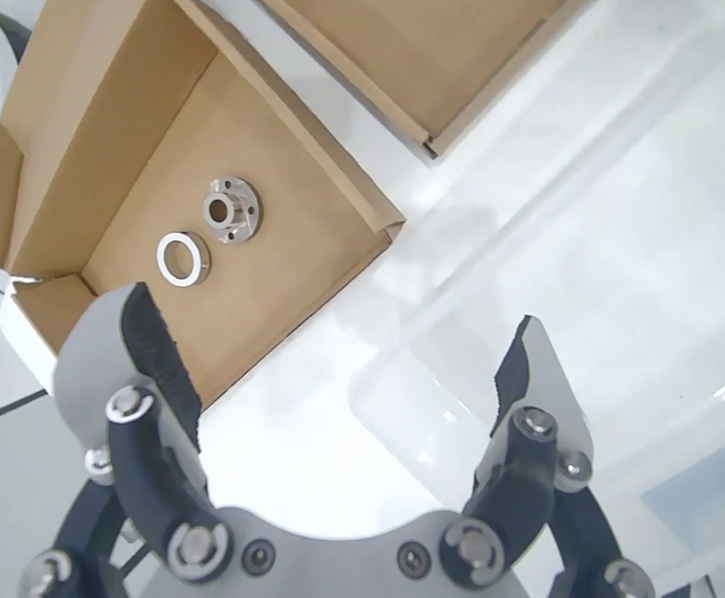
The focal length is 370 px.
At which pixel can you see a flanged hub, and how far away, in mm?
[230, 209], 284 mm

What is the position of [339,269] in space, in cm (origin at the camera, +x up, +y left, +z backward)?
(2.4, 1.8, -29.4)

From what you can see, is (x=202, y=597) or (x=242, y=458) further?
(x=242, y=458)

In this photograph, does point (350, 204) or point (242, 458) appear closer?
point (350, 204)

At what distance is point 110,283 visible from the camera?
37.0 cm

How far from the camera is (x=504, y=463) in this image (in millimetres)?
75

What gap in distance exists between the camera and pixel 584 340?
258mm

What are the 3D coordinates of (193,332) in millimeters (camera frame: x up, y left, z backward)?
(-34, 168, -352)

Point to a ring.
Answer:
(181, 258)

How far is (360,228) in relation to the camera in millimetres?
282

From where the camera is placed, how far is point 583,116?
9.06 inches

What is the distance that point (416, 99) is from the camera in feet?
0.820

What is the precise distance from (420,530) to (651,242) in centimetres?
25.5

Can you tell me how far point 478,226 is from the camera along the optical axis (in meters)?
0.261

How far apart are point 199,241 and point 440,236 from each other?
0.208 meters

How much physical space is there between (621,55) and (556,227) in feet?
0.350

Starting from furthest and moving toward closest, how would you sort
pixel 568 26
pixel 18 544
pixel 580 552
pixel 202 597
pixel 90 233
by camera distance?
pixel 18 544, pixel 90 233, pixel 568 26, pixel 580 552, pixel 202 597

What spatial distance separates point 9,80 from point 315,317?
1.294 m

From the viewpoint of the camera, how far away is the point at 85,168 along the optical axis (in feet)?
0.960
